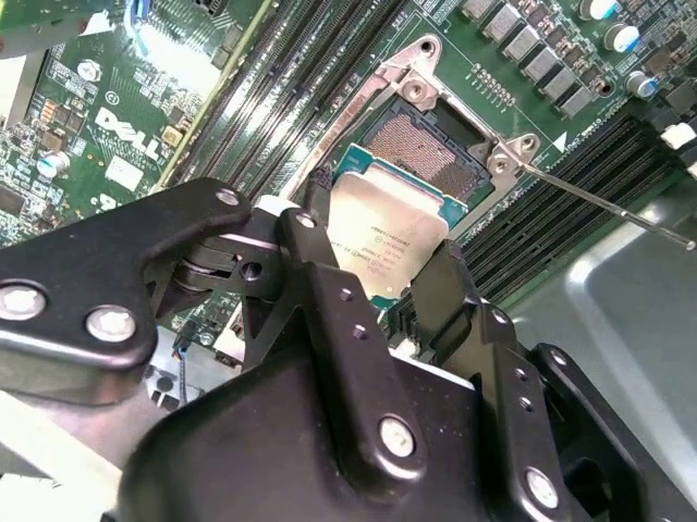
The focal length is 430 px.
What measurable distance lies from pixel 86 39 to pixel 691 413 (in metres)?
0.24

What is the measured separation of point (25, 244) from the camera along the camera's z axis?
0.06 metres

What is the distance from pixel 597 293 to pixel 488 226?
5.7 centimetres

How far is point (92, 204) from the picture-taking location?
192 mm

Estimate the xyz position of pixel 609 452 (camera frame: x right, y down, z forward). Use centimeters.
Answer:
(5.5, 4.1, 8.9)

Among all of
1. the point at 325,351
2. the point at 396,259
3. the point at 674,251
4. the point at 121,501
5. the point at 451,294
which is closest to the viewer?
the point at 121,501

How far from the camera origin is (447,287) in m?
0.14

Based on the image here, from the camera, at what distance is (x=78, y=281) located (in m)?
0.06

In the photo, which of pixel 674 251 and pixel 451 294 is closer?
pixel 451 294

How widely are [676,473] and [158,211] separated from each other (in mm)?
165

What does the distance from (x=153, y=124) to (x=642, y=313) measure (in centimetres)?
20.8

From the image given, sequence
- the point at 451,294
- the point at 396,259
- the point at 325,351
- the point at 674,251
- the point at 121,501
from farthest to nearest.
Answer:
1. the point at 674,251
2. the point at 396,259
3. the point at 451,294
4. the point at 325,351
5. the point at 121,501

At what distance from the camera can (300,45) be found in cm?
15.1

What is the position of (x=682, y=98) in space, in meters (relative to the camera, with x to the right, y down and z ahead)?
(0.123, -0.059, 0.157)

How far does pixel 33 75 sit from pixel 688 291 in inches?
10.07

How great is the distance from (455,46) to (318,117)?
0.06 m

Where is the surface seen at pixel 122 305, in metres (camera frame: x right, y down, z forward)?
(-0.033, 0.007, 0.063)

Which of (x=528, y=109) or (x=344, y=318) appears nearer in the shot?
(x=344, y=318)

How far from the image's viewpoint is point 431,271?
0.15 meters

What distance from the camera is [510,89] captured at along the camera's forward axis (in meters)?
0.16

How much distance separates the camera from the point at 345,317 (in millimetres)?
78

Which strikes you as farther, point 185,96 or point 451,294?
point 185,96

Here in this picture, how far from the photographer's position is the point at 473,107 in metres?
0.16
